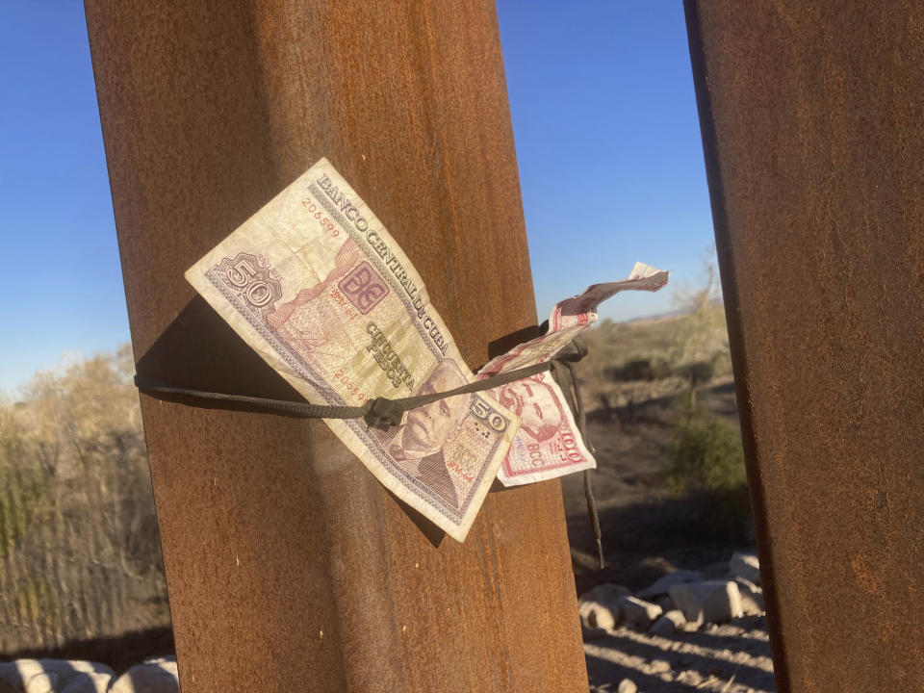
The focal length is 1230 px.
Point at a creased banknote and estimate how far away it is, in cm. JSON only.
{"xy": [359, 341], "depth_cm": 48.5}
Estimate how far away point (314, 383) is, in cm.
47.7
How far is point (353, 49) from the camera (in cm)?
49.6
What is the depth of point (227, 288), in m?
0.468
